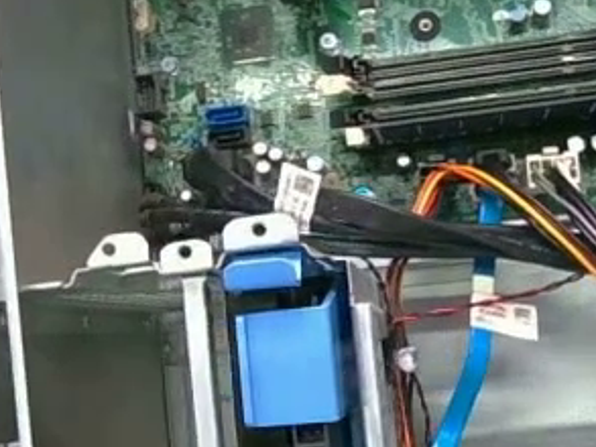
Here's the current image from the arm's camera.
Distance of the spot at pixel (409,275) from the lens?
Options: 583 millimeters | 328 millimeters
328 millimeters
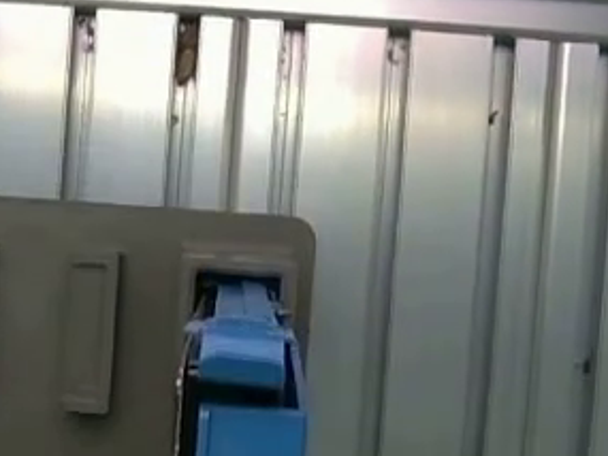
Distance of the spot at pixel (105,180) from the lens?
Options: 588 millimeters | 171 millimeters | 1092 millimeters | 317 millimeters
317 millimeters
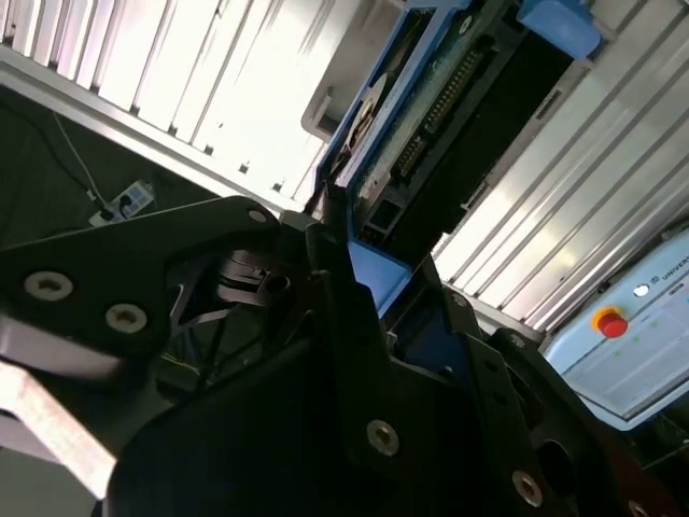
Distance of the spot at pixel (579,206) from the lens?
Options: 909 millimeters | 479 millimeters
479 millimeters
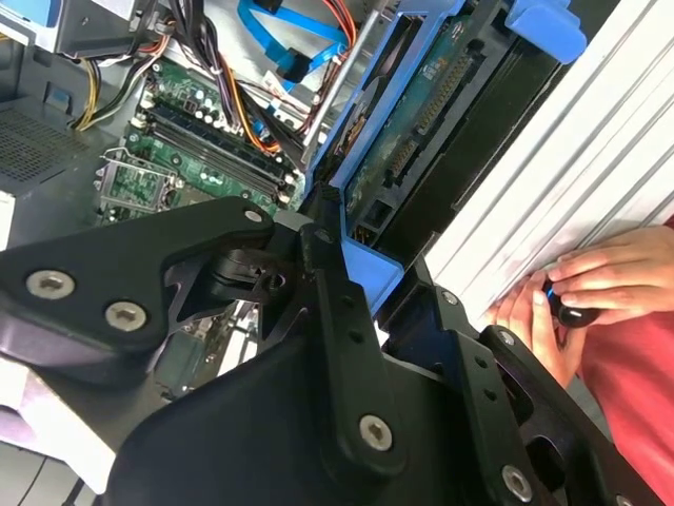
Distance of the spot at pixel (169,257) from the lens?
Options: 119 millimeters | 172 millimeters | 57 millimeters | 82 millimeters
82 millimeters
